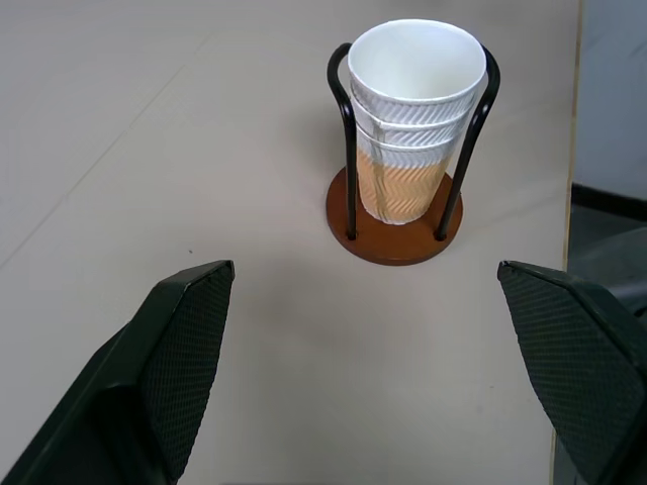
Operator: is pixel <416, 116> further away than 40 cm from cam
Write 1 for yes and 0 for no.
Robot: 0
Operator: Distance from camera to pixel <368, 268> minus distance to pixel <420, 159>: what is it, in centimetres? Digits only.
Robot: 7.4
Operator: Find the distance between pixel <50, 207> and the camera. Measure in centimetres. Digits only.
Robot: 35.2
